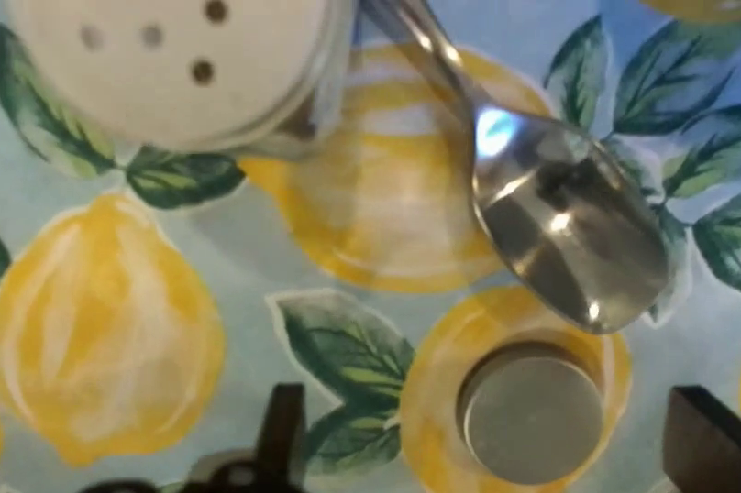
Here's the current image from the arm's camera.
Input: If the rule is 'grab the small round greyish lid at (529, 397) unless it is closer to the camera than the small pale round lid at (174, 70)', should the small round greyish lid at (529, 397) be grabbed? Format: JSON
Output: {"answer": "yes"}
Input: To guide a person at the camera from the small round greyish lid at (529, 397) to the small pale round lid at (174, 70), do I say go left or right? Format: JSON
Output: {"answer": "left"}
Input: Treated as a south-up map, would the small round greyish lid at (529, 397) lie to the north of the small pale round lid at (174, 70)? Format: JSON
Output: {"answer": "yes"}
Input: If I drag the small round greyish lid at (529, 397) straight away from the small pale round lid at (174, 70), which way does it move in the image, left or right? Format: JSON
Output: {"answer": "right"}
